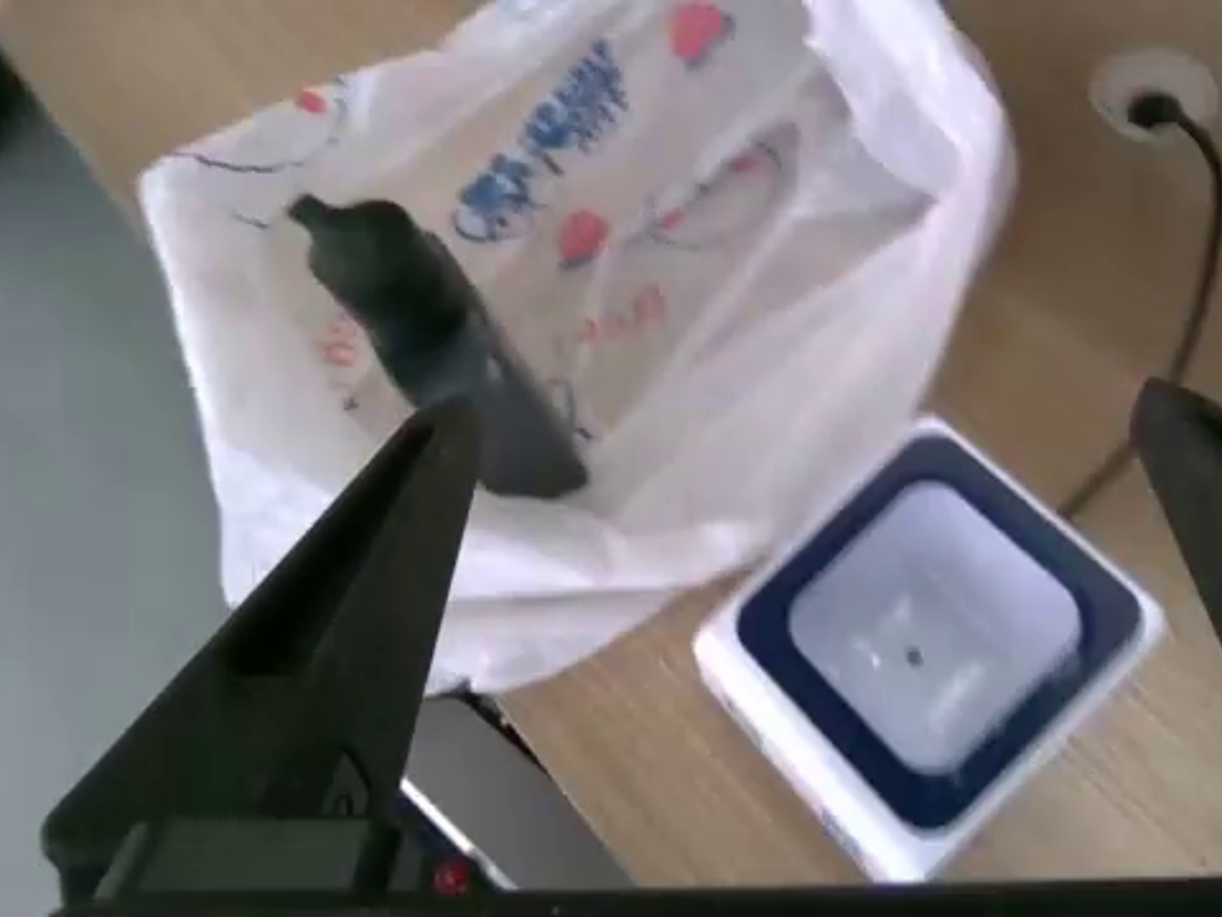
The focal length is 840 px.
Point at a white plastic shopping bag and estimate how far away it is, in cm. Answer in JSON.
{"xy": [703, 174], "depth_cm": 38.4}
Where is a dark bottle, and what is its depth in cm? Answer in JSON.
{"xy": [388, 268], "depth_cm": 23.4}
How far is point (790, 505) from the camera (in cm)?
28.3
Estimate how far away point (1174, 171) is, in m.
0.37
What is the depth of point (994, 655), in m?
0.22
